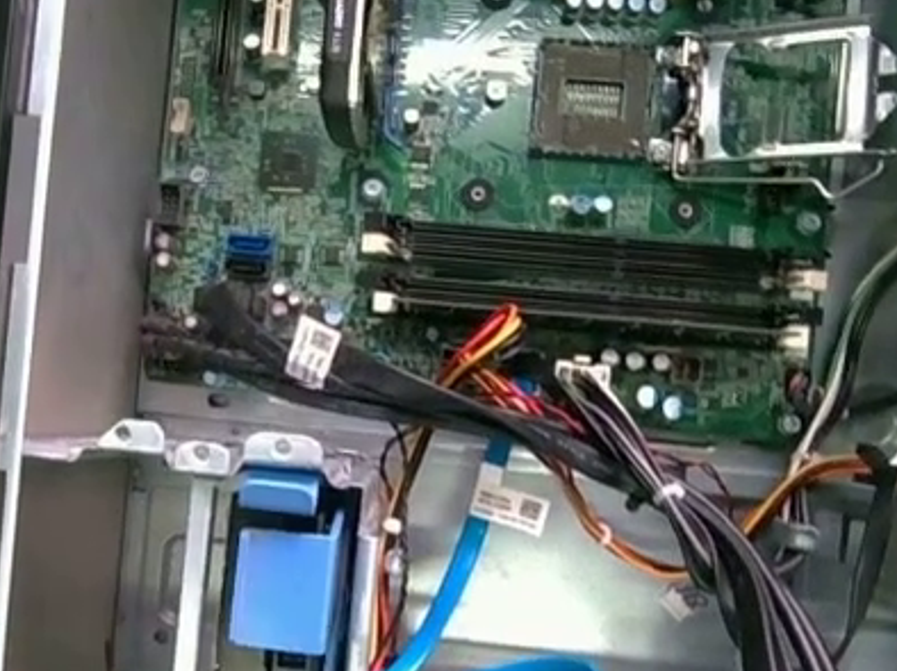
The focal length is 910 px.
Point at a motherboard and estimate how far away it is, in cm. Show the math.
Position in the image: (577, 92)
Opposite edges: (171, 87), (873, 163)
Apparent size = √((873 - 171)² + (163 - 87)²) = 706 px
Physical size ≈ 24.9 cm
Distance = focal length × physical size / apparent size = 910 × 24.9 / 706 = 32.1 cm
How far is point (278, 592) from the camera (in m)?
0.199
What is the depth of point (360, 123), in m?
0.297
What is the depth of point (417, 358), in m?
0.332
